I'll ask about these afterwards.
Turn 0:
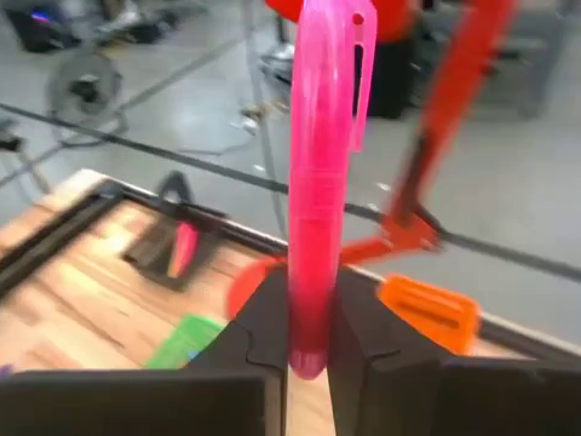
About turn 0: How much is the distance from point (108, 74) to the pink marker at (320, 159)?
10.3 ft.
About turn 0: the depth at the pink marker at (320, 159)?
0.3 ft.
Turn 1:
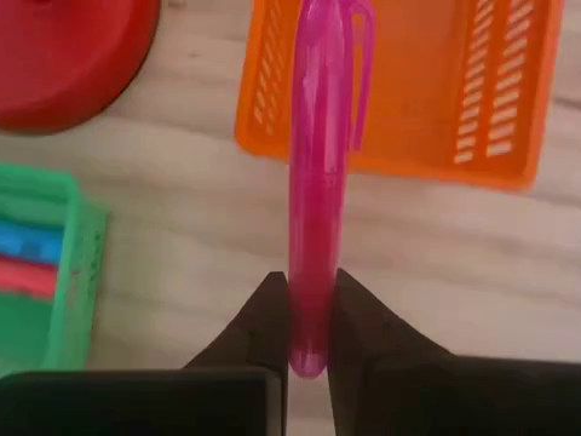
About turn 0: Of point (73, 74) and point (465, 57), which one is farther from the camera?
Point (73, 74).
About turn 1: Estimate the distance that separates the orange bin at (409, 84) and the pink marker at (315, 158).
0.5 ft.
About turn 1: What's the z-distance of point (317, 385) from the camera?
0.7 ft.
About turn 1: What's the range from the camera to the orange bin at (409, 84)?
0.7 ft.
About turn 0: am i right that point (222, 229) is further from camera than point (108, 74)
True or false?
False.
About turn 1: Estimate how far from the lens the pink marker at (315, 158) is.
0.3 ft.
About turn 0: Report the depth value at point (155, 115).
9.8 ft.
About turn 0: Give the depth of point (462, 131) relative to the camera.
8.2 ft.
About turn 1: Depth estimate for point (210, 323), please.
0.7 ft.
